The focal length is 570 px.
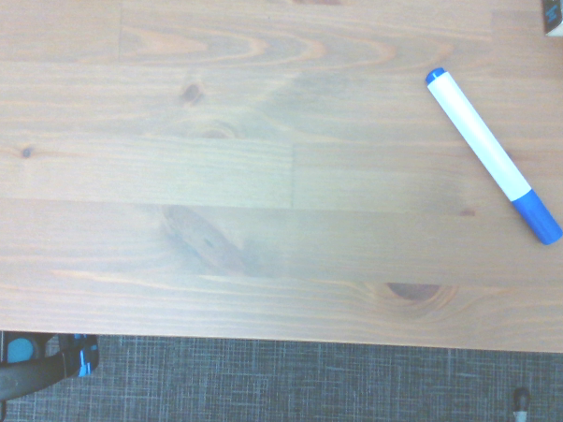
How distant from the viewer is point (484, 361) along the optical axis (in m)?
1.164

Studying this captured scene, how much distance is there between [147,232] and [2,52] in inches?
6.09

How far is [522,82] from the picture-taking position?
0.372 metres

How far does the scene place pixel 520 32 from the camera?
0.373m

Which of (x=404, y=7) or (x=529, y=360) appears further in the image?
(x=529, y=360)

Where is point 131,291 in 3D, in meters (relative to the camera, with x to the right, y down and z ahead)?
(-0.098, 0.052, 0.371)

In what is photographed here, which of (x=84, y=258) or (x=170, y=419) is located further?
(x=170, y=419)

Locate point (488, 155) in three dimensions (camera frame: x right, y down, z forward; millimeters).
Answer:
(130, -35, 358)

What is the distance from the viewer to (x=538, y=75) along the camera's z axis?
0.372 metres

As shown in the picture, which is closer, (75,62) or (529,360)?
(75,62)

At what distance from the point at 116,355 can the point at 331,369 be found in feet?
1.408

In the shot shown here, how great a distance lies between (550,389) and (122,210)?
1086 millimetres

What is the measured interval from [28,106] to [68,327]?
0.485 feet

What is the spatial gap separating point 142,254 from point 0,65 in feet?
0.519

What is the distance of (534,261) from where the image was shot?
0.370 m

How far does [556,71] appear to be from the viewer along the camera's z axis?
14.64 inches

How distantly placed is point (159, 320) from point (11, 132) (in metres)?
0.158

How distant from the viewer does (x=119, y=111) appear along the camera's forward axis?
37.6 cm

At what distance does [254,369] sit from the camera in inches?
45.04

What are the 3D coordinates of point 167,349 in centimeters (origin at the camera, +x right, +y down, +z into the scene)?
(-22.6, 27.5, 113.4)

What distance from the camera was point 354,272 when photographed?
0.370 m
